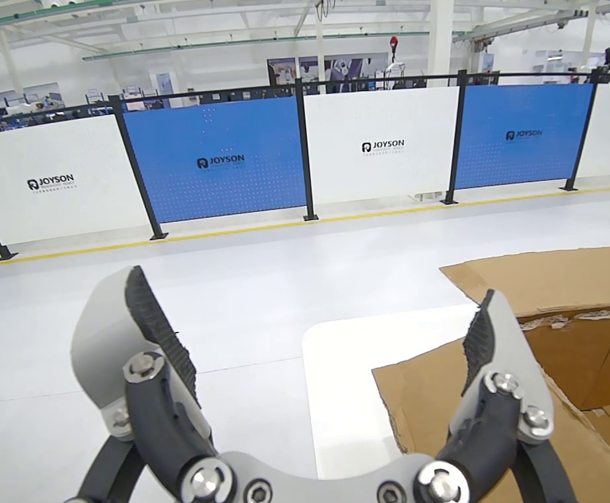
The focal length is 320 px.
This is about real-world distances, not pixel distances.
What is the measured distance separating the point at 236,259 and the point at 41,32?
9.381m

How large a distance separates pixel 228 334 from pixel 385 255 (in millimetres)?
1203

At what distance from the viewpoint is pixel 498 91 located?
275.0 cm

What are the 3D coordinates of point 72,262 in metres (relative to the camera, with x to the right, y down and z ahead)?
(-1.872, 0.086, 2.568)

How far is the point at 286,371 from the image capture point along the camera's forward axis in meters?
1.345

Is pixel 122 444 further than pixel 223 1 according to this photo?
No

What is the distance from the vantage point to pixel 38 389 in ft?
4.540

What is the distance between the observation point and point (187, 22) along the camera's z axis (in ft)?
26.953

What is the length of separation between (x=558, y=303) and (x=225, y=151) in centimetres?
272.5

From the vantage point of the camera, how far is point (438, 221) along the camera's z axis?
267.1 cm

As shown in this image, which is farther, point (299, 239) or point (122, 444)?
point (299, 239)

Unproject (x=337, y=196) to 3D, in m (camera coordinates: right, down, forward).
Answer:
(0.297, -0.505, 2.943)

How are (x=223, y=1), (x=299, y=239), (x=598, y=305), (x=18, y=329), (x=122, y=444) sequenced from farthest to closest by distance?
(x=223, y=1), (x=299, y=239), (x=18, y=329), (x=598, y=305), (x=122, y=444)

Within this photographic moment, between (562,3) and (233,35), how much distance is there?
8558 millimetres

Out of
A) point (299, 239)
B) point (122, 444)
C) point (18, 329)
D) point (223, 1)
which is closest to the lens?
point (122, 444)

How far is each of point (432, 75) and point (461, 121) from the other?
488 millimetres

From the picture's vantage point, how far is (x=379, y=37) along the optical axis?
8.812 m

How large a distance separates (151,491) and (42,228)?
274.6 centimetres

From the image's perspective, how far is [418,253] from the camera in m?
2.184

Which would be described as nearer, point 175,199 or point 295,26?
point 175,199

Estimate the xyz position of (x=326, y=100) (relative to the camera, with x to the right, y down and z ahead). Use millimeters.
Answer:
(177, -1231, 2646)

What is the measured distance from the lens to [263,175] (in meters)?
2.812

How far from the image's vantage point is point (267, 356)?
1.442 meters
